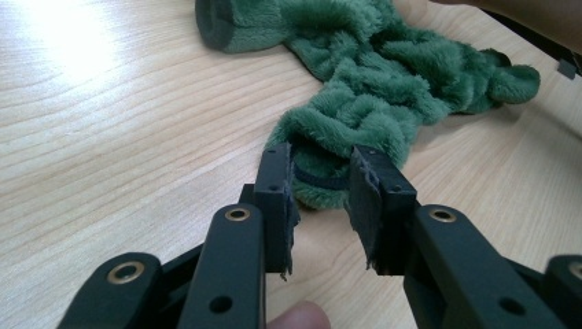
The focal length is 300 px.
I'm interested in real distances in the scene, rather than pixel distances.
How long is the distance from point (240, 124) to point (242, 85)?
30mm

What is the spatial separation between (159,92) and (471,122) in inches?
8.49

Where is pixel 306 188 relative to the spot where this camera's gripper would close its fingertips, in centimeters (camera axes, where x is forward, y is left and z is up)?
(0.6, 0.3, -0.2)

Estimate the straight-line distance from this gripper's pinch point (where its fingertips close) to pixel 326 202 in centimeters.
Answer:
1.3

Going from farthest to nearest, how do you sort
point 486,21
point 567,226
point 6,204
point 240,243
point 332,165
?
point 486,21, point 567,226, point 332,165, point 6,204, point 240,243

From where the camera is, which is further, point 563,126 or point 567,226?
point 563,126

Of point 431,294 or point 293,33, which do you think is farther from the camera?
point 293,33

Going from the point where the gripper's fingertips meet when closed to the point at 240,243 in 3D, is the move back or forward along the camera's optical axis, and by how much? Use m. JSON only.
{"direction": "back", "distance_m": 0.051}

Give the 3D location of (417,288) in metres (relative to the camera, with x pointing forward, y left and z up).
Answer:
(0.070, -0.030, -0.029)

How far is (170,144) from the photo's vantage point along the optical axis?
13.2 centimetres

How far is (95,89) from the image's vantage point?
136mm

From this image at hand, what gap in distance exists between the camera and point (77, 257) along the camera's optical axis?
96 millimetres

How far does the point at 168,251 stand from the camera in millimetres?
105

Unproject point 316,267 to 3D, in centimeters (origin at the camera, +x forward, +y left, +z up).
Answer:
(11.9, -1.0, -4.1)

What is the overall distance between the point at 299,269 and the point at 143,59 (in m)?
0.133

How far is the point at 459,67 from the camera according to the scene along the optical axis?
18.8 centimetres

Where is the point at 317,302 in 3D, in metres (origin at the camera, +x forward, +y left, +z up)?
(0.111, -0.010, -0.052)

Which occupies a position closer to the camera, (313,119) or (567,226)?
(313,119)

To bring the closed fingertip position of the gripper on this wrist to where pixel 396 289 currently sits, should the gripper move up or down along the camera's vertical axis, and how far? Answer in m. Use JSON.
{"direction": "down", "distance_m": 0.045}

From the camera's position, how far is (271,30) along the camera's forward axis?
0.188 m

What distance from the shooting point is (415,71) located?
0.635 feet

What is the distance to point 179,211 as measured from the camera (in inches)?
4.53

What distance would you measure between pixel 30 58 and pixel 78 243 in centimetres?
9.6

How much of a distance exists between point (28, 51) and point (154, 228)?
10.8 centimetres

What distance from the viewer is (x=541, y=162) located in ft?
0.729

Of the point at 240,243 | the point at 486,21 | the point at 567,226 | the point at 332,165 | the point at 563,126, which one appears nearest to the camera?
the point at 240,243

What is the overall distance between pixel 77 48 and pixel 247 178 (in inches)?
4.28
